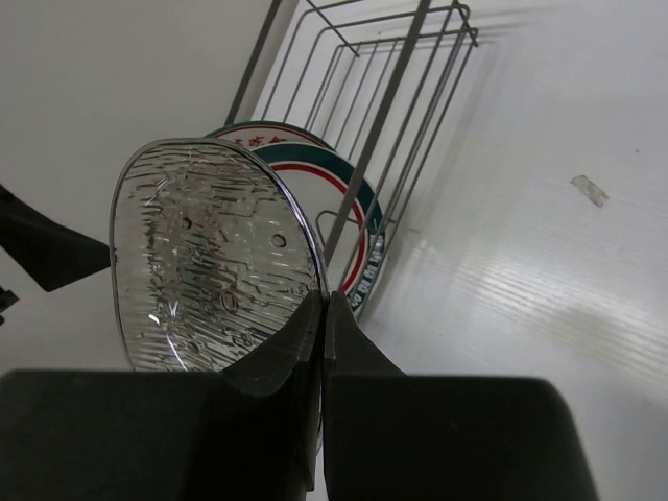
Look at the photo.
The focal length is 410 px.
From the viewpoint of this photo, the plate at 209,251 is 18 centimetres away.
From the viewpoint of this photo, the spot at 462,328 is 33 centimetres away.
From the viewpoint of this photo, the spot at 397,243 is 40 centimetres away.
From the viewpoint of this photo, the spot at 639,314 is 25 centimetres away.
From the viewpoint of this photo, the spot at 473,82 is 39 centimetres away.
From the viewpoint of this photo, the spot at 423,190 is 40 centimetres away.
